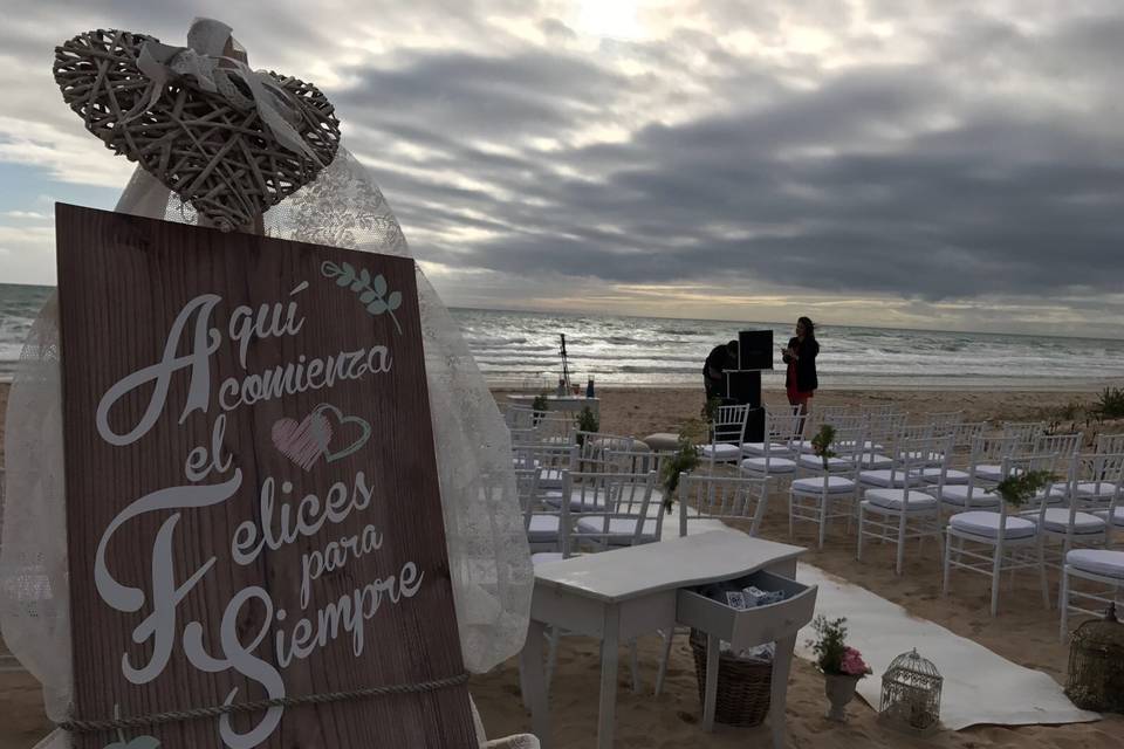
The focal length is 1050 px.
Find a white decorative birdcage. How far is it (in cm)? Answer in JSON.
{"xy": [911, 694], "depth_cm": 352.1}
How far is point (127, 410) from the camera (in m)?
1.958
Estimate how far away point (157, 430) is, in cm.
198.4
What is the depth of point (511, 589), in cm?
225.5
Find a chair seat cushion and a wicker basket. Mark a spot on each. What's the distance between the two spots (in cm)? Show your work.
Chair seat cushion: pixel (992, 524), depth ≈ 478.4 cm
Wicker basket: pixel (734, 686), depth ≈ 347.8 cm
Gap across the image ≈ 143.5 cm
Depth gap = 478.4 - 347.8 = 130.6 cm
Total distance = sqrt(gap across the image^2 + depth gap^2) = sqrt(143.5^2 + 130.6^2) = 194.0 cm
